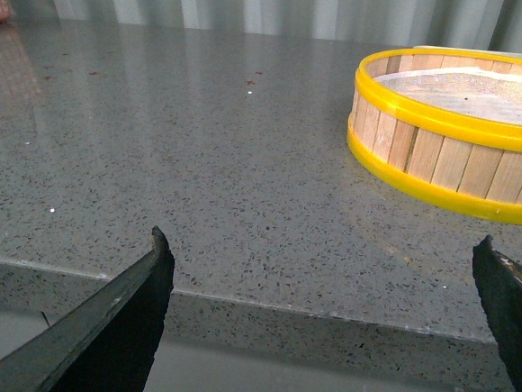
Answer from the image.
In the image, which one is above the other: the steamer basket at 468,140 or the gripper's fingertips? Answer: The steamer basket at 468,140.
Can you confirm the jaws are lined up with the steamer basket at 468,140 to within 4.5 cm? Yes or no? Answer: No.
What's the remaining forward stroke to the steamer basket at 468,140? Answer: 125 mm.
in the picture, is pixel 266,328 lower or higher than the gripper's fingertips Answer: Lower.
